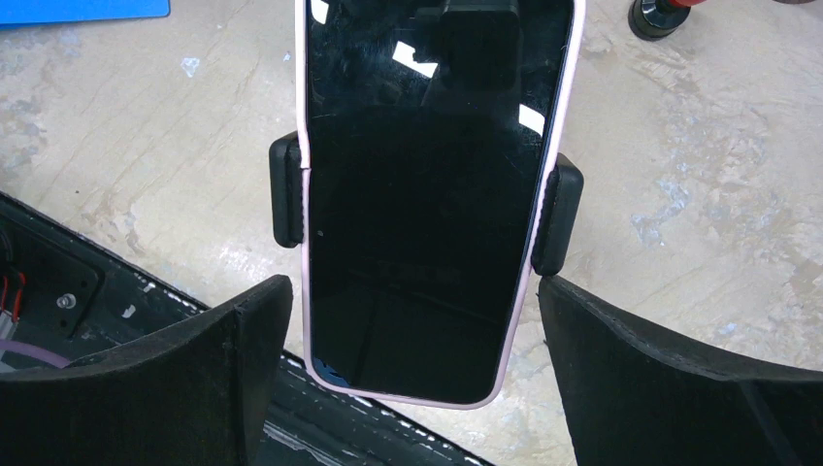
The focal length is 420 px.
depth of the phone located at [436, 77] (centimeters): 12
